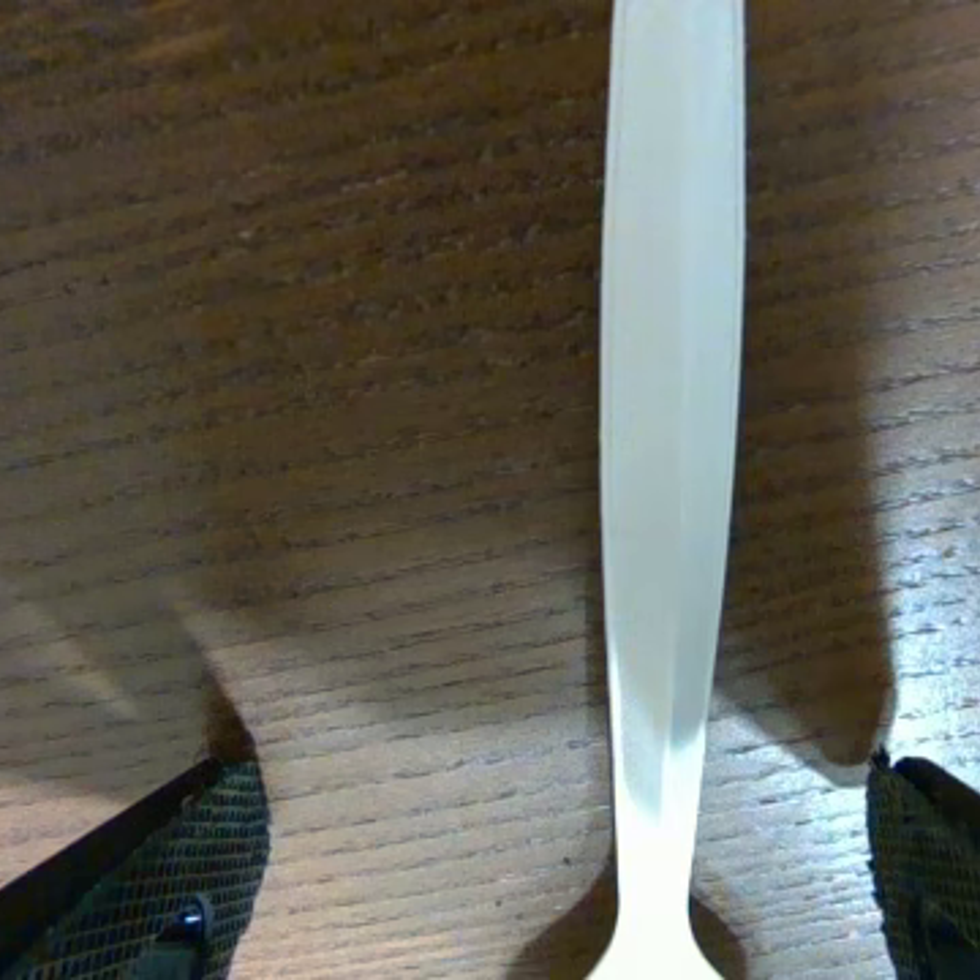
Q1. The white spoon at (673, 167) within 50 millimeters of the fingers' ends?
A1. No.

